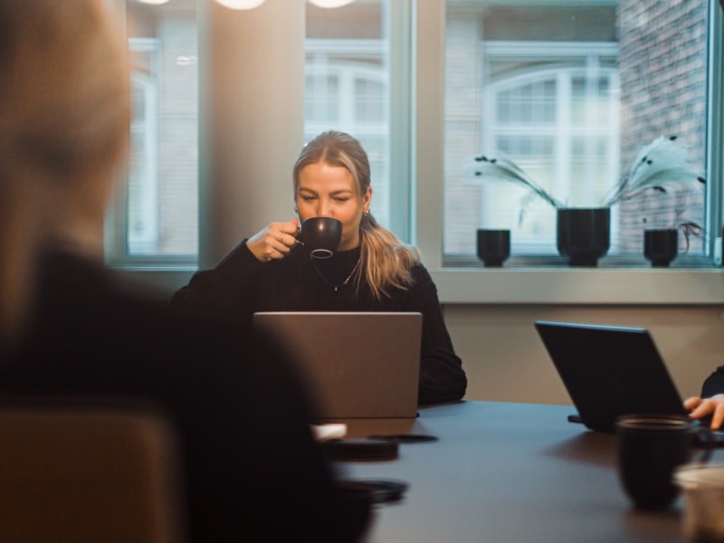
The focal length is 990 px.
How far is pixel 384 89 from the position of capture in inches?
160

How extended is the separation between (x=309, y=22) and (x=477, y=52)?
0.70 m

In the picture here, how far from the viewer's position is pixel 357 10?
4.05 meters

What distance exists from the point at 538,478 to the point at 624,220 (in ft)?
9.17

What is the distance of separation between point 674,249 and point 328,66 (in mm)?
1580

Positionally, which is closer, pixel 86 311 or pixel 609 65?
pixel 86 311

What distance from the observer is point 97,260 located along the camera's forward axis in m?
0.79

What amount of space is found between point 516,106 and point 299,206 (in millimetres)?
1513

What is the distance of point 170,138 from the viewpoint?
161 inches

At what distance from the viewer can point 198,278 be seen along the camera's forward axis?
2886 mm

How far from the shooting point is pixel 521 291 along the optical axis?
3.77 m

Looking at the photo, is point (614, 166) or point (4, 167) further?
point (614, 166)

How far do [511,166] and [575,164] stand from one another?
1.03 ft

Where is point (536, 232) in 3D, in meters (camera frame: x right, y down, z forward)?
(0.72, -0.16, 4.08)

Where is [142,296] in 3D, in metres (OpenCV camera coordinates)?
(-0.17, 0.02, 0.77)

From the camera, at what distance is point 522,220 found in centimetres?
407

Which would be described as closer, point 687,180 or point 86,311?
point 86,311

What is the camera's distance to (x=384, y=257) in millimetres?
2824

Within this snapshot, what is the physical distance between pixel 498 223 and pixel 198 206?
122 centimetres

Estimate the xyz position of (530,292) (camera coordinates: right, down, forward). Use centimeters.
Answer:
(65, 8, 378)

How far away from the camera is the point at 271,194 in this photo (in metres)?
3.62
